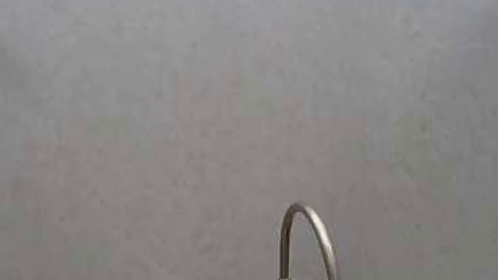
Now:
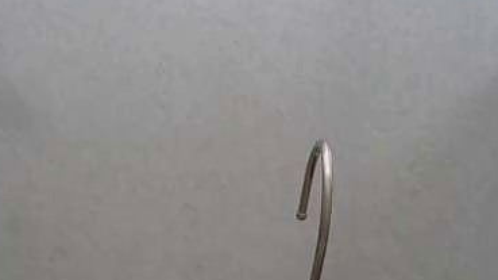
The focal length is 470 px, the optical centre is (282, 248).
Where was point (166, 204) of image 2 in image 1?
[171, 154]
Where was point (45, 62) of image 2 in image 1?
[29, 11]
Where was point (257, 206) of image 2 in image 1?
[264, 149]
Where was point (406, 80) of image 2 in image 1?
[414, 1]
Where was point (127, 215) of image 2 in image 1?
[132, 168]
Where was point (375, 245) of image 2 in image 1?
[389, 181]
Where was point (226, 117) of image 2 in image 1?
[224, 56]
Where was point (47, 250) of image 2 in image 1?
[56, 210]
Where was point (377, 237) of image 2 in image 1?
[390, 173]
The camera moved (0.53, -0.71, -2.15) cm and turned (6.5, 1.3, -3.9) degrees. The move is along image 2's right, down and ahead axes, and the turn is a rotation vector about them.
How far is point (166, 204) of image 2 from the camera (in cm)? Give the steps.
In image 1: (171, 154)
Lens distortion: small
Corrected for the turn = (171, 154) rotated by (-6.5, -1.3, 3.9) degrees = (166, 200)
Parallax in y = 200 - 204 = -4 px, too small to triangulate
Depth by eye ≈ 115.1 cm
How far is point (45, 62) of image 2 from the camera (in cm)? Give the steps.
In image 1: (29, 11)
Lens distortion: small
Corrected for the turn = (29, 11) rotated by (-6.5, -1.3, 3.9) degrees = (43, 56)
Parallax in y = 56 - 62 = -6 px, too small to triangulate
Depth by eye ≈ 112.5 cm
